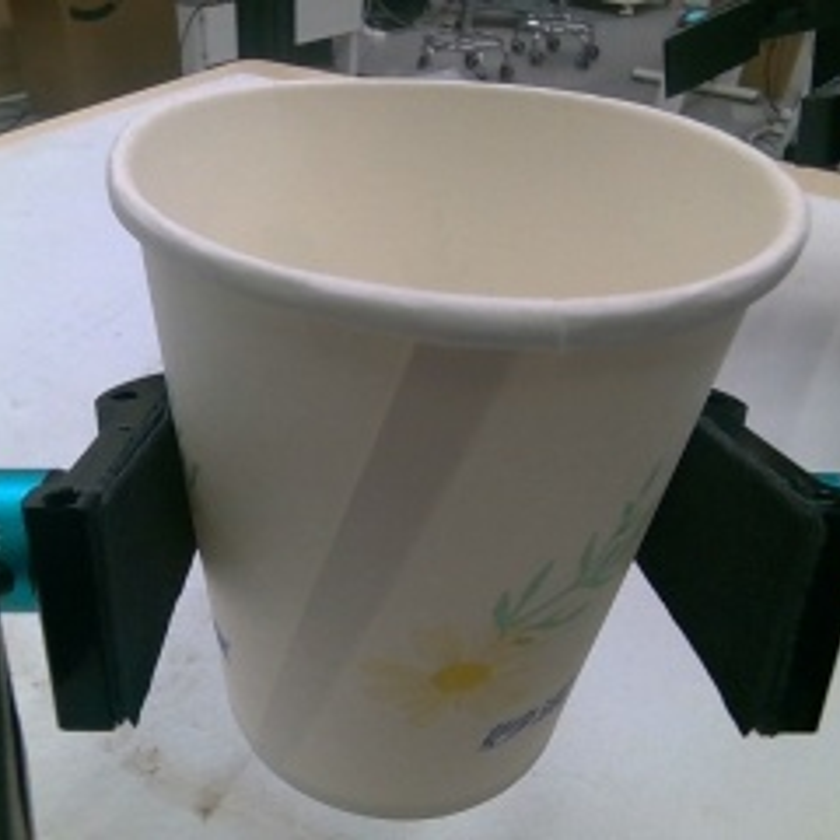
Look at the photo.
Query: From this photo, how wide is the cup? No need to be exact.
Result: ~56 mm
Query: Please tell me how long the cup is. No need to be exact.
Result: ~80 mm
